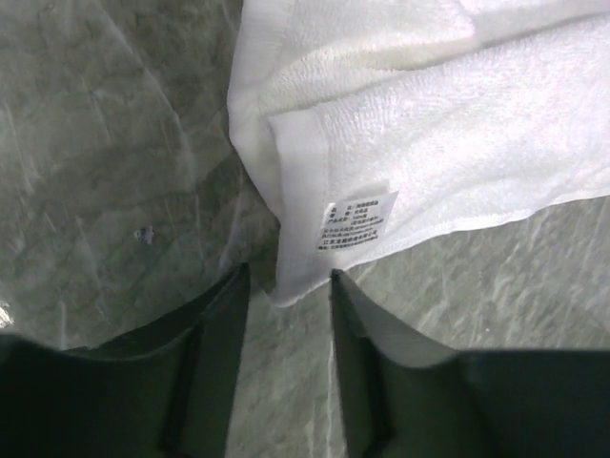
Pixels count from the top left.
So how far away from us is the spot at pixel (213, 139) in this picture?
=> Roughly 0.131 m.
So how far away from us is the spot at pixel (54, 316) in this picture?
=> Roughly 0.121 m.
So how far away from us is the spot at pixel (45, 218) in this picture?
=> Roughly 0.111 m.
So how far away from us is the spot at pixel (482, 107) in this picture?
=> Roughly 0.151 m.
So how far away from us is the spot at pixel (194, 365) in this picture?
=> Roughly 0.077 m.
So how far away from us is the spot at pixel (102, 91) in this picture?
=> Roughly 0.110 m.
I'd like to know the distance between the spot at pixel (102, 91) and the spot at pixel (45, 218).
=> Roughly 0.042 m.
